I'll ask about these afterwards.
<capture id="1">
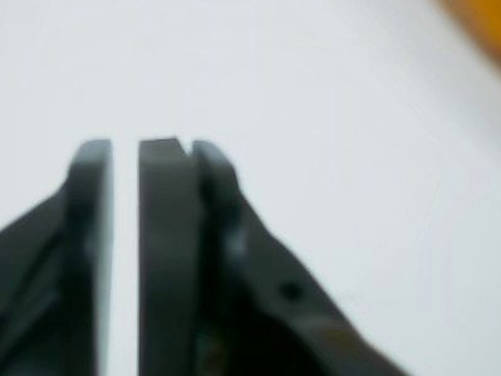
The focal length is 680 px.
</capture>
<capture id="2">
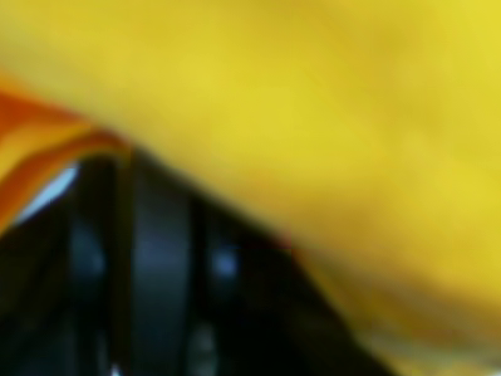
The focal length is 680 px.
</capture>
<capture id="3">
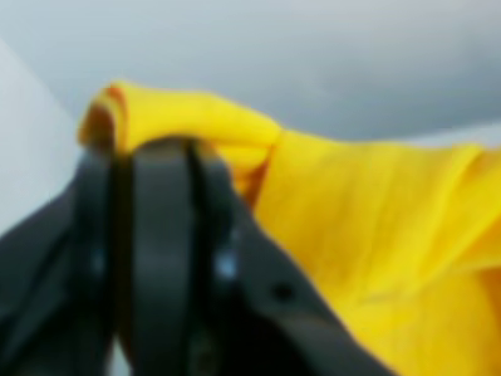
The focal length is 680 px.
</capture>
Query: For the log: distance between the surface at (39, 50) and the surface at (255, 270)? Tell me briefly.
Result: It comes to 689 millimeters.
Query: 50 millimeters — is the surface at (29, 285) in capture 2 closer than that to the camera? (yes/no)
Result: no
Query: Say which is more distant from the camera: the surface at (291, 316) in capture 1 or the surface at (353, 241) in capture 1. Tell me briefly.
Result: The surface at (353, 241) in capture 1.
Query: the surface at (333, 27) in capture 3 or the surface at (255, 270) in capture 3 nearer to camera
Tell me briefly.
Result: The closer one is the surface at (255, 270) in capture 3.
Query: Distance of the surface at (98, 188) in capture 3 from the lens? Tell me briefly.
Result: Close to 98 millimeters.
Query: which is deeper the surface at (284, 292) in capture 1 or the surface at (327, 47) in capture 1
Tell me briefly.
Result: The surface at (327, 47) in capture 1 is further away.
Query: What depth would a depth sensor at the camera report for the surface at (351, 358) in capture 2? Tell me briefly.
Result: Roughly 77 millimeters from the viewpoint.
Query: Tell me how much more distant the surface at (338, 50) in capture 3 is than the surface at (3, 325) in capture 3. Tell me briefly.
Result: It's 643 millimeters deeper.
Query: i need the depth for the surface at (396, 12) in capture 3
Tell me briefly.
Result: 677 millimeters from the camera.
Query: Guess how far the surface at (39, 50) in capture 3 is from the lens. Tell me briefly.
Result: That's 721 millimeters.
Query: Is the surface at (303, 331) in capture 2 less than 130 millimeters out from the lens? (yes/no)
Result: yes
